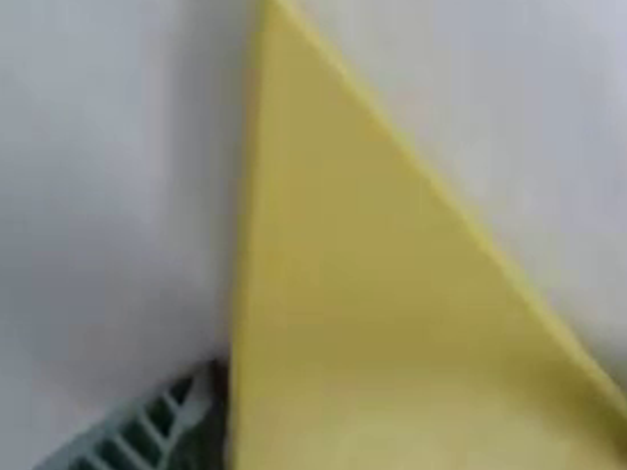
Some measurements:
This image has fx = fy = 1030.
- Guess how far pixel (74, 398) is from the lens.
- About 12.6 cm.
- Report the depth value at pixel (381, 69).
- About 11.3 cm.
- What distance separates pixel (5, 119) from the camera?
- About 11.4 cm.
- How far is pixel (311, 338) from me, looking through this camera?
- About 12.1 cm.
